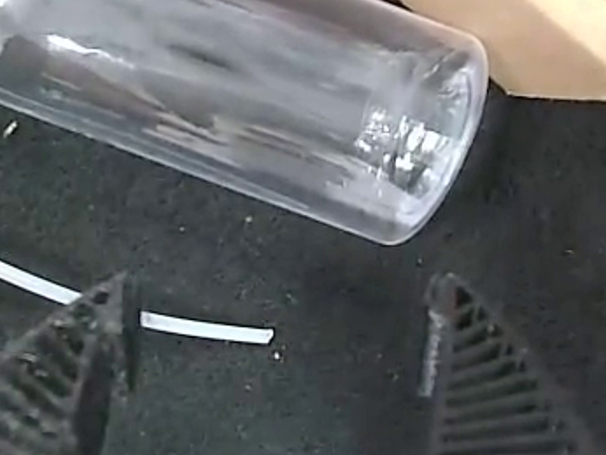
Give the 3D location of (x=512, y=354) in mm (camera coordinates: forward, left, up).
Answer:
(114, -28, -17)

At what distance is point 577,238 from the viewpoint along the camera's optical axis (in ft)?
0.594

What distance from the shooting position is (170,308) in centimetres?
17.0

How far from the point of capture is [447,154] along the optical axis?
138mm

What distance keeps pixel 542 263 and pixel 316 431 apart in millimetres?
61

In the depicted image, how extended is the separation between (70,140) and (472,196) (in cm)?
8.6

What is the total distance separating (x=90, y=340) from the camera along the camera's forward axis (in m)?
0.113

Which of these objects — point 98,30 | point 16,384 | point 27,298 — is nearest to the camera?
point 16,384

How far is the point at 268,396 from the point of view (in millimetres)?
176

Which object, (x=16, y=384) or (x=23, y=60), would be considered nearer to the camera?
(x=16, y=384)

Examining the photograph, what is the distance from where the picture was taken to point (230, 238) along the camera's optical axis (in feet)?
0.557

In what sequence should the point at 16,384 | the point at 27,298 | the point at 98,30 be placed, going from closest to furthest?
the point at 16,384, the point at 98,30, the point at 27,298

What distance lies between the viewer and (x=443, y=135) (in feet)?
0.450

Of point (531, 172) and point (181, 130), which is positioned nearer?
point (181, 130)

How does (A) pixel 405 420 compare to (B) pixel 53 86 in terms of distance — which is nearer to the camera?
(B) pixel 53 86

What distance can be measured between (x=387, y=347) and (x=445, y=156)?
0.056 m

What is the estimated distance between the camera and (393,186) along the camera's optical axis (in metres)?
0.139

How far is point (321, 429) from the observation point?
179 millimetres

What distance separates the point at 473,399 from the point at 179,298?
0.080 meters

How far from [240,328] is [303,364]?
0.016 metres

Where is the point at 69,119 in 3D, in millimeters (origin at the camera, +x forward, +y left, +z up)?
(140, 42, 19)

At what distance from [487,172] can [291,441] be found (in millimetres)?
72

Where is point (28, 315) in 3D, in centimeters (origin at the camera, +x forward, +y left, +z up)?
(16.6, 5.9, -1.9)
